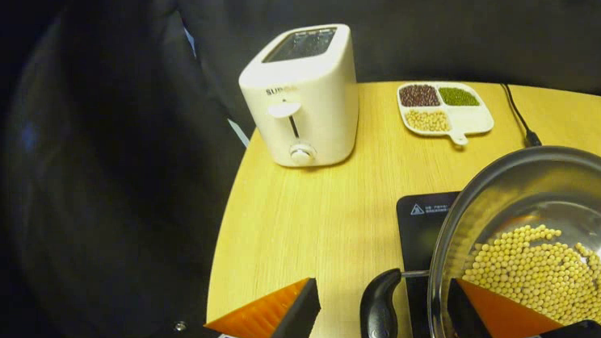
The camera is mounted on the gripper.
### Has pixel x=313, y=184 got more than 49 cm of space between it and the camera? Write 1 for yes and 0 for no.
0

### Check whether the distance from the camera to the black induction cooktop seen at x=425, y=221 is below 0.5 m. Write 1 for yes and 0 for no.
1

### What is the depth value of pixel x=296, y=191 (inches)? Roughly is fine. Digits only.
13

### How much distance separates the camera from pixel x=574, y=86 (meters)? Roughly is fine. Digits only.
0.32

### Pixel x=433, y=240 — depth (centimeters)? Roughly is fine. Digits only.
20

